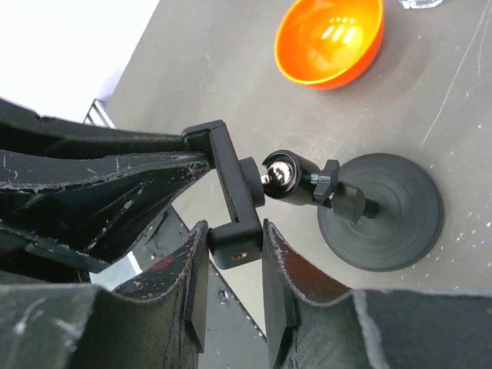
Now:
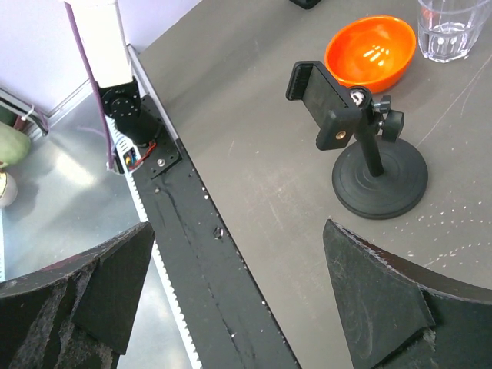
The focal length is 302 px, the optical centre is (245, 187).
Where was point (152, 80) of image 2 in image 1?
hidden
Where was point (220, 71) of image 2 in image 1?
[180, 102]
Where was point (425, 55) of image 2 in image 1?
[406, 5]
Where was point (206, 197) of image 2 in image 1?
hidden
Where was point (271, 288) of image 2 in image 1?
hidden
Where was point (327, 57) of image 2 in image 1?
[277, 57]
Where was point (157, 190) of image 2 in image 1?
[152, 257]
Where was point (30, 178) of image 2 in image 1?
hidden
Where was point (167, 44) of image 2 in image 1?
[127, 87]
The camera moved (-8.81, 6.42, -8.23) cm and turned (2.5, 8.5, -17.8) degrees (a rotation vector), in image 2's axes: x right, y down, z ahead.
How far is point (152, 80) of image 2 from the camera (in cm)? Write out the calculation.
Same point in image 1: hidden, so can't triangulate
Depth ~ 65.7 cm
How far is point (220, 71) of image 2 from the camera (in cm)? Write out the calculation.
Same point in image 1: (180, 102)
Lens distortion: small
Corrected for the turn = (180, 102) rotated by (-2.5, -8.5, 17.8) degrees = (162, 90)
Disparity in x = 162 - 220 = -58 px
Pixels from centre = 162 - 245 = -83 px
Depth = (focal length * move right - pixels from centre * move ahead) / disparity = (302 * (-8.81) - (-83) * (-8.23)) / (-58) = (-2660.62 - 683.09) / (-58) = -3343.71 / (-58) = 57.7 cm
